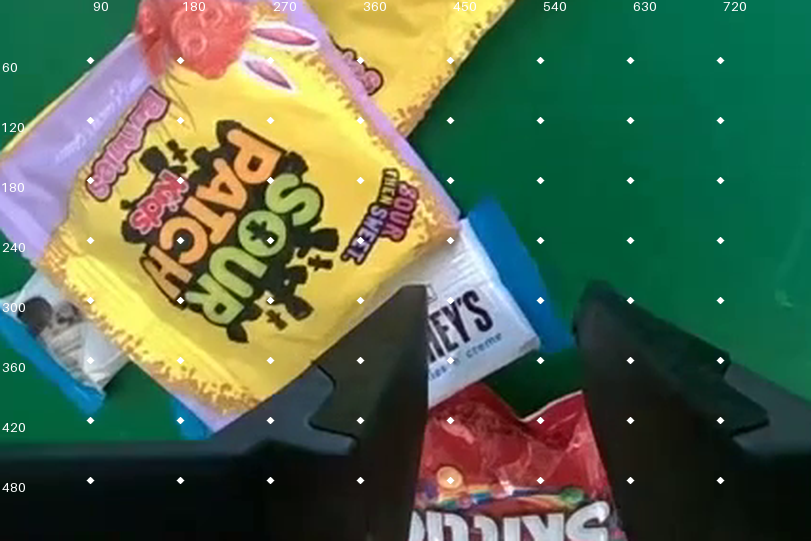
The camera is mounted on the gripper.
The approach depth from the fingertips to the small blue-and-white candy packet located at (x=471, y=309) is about 1.0 cm.
